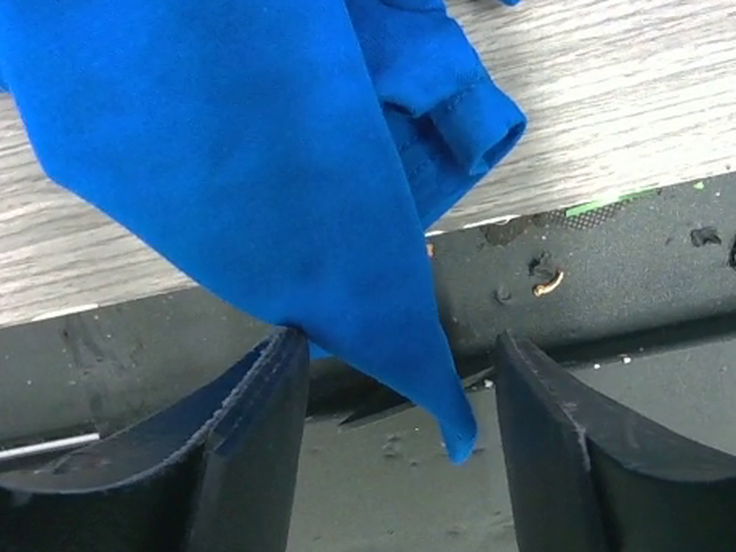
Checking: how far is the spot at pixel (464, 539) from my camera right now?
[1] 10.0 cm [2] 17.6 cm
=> 2
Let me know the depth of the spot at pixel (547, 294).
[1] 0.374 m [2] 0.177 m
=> 2
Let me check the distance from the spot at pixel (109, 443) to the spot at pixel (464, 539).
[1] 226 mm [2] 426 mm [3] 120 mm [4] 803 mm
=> 3
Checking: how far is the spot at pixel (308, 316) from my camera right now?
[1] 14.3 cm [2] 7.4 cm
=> 1
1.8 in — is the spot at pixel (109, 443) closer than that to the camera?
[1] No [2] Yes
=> 1
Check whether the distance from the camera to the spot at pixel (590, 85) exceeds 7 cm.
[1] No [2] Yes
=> 2
